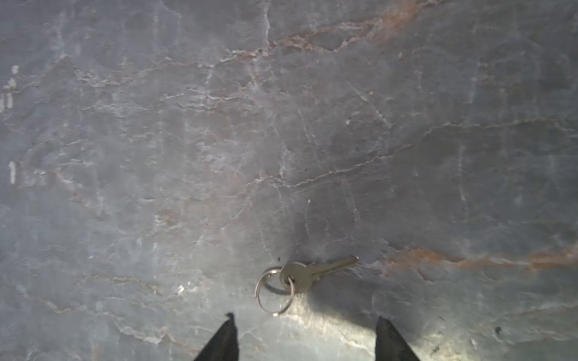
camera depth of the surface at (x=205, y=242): 5.7 in
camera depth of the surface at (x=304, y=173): 4.9 in
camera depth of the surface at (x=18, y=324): 8.0 in
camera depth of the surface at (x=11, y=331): 8.1 in
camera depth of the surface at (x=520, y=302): 3.7 in
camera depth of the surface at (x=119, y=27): 6.4 in
